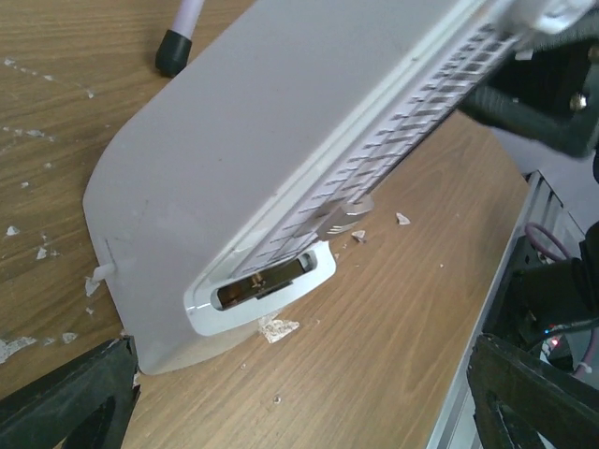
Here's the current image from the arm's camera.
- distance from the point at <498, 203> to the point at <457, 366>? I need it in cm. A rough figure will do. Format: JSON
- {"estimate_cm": 26}
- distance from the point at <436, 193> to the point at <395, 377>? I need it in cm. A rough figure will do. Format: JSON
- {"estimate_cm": 21}
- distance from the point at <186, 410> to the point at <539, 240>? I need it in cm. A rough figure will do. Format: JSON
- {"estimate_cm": 46}
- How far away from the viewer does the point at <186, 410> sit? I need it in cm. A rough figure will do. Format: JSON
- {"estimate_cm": 18}
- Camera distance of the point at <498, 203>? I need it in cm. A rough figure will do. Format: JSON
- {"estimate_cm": 48}
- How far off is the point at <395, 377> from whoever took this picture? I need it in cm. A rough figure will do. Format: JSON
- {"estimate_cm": 26}
